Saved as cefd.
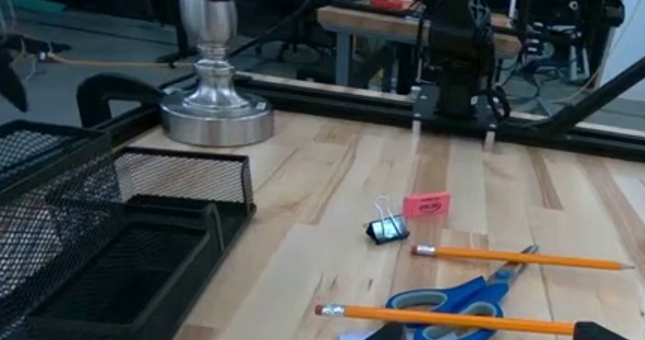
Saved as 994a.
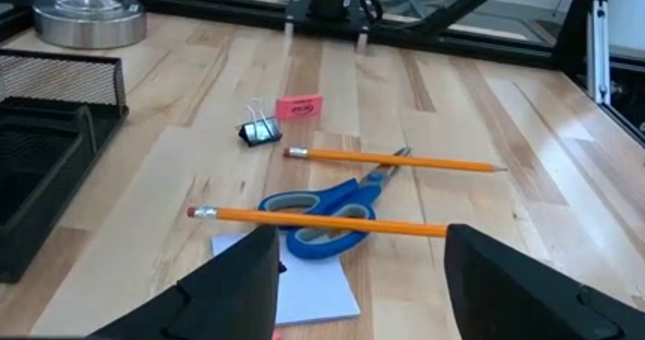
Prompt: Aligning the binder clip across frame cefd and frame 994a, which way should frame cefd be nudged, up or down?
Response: Up.

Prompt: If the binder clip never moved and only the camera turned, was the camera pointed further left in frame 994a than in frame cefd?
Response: No.

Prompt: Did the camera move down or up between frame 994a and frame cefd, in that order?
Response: Up.

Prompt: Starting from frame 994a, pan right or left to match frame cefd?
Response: Left.

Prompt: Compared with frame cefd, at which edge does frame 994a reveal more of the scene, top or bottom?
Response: Bottom.

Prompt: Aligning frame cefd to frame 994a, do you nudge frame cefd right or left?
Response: Left.

